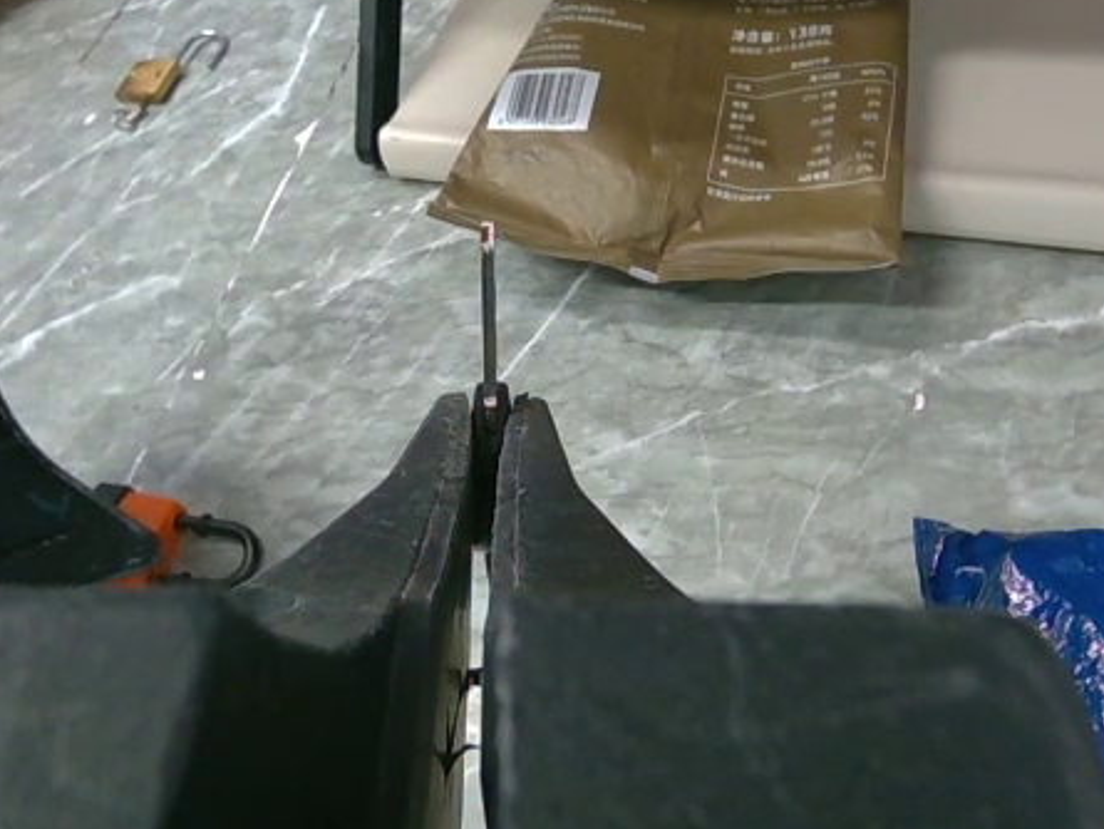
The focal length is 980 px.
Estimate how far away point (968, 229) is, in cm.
39.8
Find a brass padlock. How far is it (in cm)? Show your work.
Position in the image: (147, 88)
Edges: (124, 105), (218, 32)
Span in the image = √((218 - 124)² + (105 - 32)²) = 119 px
Actual span ≈ 8.0 cm
Depth = focal length × actual span / span in the image = 980 × 8.0 / 119 = 65.9 cm
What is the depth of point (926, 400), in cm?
37.0
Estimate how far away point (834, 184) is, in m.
0.387
